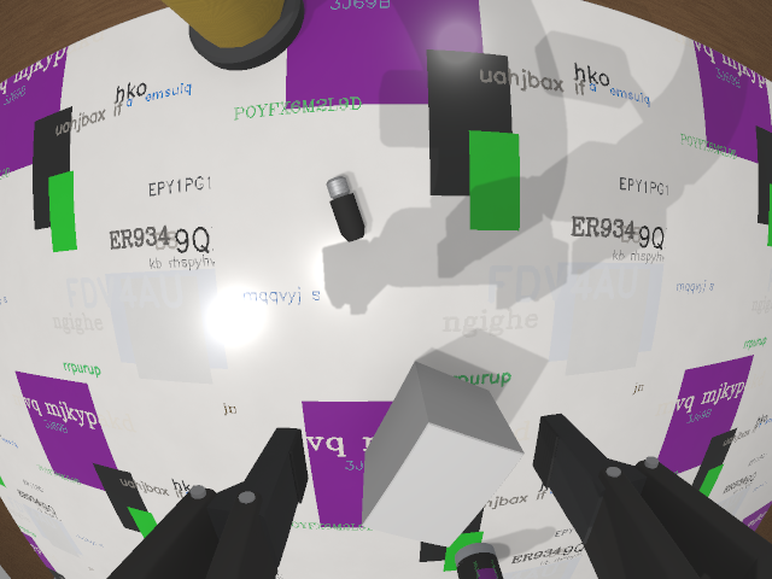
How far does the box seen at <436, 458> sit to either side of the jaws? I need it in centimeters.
1.6 cm to the right
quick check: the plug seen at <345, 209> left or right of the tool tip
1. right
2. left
2.
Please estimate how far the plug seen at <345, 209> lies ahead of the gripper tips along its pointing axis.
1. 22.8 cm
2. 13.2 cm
2.
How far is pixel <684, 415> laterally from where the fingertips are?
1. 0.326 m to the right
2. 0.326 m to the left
1.
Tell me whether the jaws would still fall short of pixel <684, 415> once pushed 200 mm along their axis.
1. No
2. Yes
1.
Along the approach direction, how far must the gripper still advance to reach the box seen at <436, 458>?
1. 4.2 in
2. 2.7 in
2.
